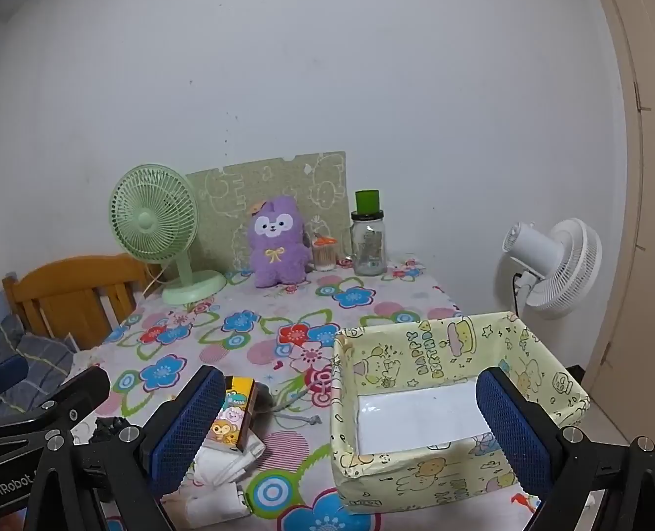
(1) How far does the paper box at (x=451, y=354) lie from the point of view of this shot? Measure in millimetres.
Solution: 298 millimeters.
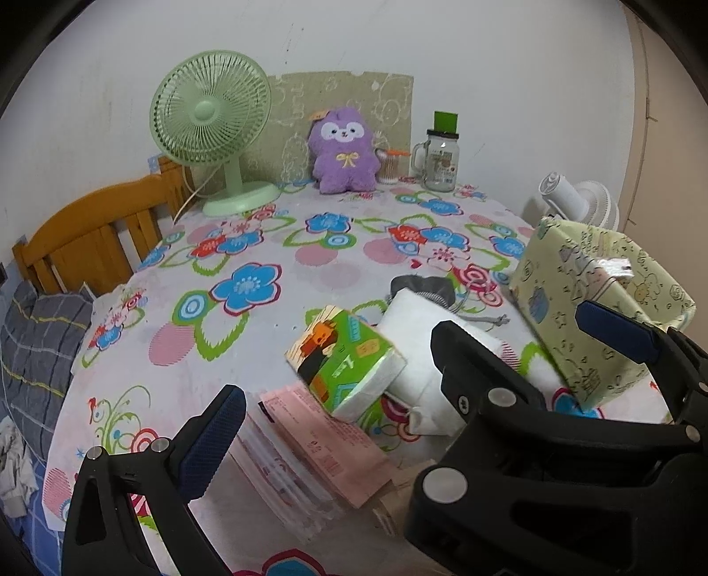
(2) How far does the pink packet at (x=319, y=443) lie from the point of view of this shot? Measure in millimetres.
Solution: 146 millimeters.
